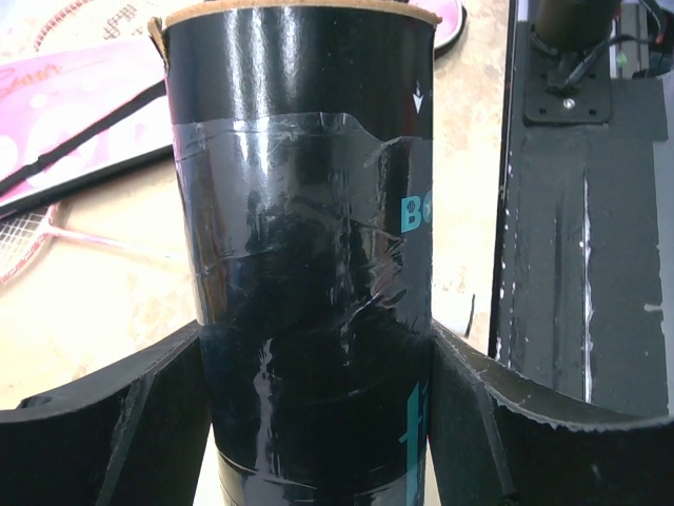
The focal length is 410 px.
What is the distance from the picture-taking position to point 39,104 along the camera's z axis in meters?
0.466

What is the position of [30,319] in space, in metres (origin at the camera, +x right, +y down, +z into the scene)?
(-0.310, 0.063, 0.401)

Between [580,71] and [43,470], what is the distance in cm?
44.0

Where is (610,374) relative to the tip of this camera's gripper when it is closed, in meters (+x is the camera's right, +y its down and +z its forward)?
(0.194, 0.058, 0.136)

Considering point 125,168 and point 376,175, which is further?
point 125,168

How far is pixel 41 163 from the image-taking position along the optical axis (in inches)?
17.06

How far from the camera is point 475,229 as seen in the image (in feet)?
1.145

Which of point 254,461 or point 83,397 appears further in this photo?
point 254,461

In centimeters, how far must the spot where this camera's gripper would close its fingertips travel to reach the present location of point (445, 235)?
22.9

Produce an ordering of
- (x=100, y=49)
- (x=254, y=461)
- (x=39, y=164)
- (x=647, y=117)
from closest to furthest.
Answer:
1. (x=254, y=461)
2. (x=647, y=117)
3. (x=39, y=164)
4. (x=100, y=49)

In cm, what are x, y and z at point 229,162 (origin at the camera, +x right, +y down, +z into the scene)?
(-2.3, -1.8, 8.1)

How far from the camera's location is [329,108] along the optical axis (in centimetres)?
7.7

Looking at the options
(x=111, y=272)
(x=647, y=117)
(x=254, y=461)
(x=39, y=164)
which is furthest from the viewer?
(x=39, y=164)

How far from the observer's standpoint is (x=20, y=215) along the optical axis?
0.429 meters

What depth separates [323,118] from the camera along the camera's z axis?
7.7 centimetres

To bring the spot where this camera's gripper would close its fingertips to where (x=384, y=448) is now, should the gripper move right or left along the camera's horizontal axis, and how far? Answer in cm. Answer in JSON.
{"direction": "right", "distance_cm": 1.9}

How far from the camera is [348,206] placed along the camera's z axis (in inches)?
3.26

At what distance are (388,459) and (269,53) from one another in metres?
0.096

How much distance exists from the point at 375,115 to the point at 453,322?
0.711 feet

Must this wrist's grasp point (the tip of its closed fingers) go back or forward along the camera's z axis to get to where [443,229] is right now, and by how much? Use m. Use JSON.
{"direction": "forward", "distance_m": 0.206}

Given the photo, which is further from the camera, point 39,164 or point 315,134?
point 39,164

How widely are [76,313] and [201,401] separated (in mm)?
351

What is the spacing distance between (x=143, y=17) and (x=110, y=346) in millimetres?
431

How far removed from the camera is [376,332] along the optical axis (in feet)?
0.305

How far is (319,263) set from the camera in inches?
3.34

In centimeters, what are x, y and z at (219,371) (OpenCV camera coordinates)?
(-3.1, 2.8, 10.1)

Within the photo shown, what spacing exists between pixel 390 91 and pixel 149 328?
36.1 cm
